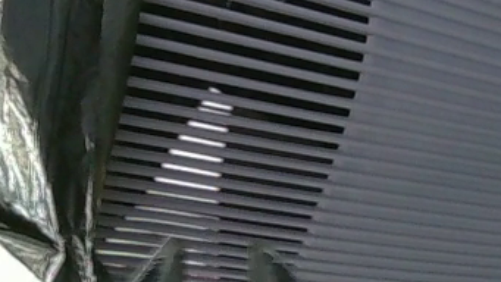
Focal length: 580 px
How far in front of the end effector tip, along its axis, is the trash bag at pixel (55, 74)?
(A) 8.3 centimeters (B) 1.9 centimeters (C) 17.7 centimeters (D) 3.9 centimeters
D
How far should the hand move laterally to line up with the trash bag at pixel (55, 74)?
(A) left 4.4 centimeters (B) right 4.4 centimeters
A
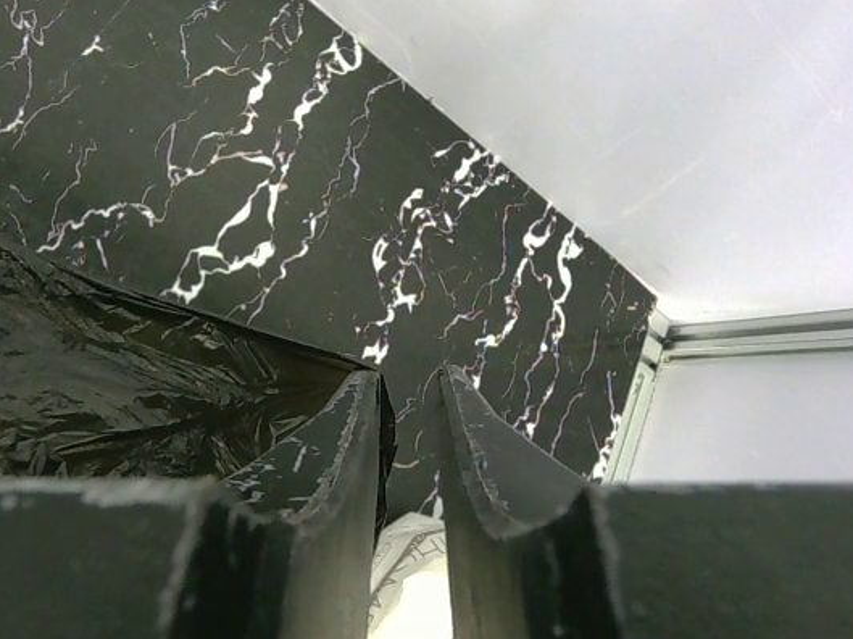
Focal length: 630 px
How far in front of the end effector tip, along its axis, is the black trash bag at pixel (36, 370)?
(A) 10.9 centimeters (B) 15.9 centimeters (C) 5.2 centimeters (D) 7.5 centimeters
A
How far should the hand move laterally to line up with the black trash bag?
(A) left 20.4 centimeters (B) right 20.4 centimeters
A
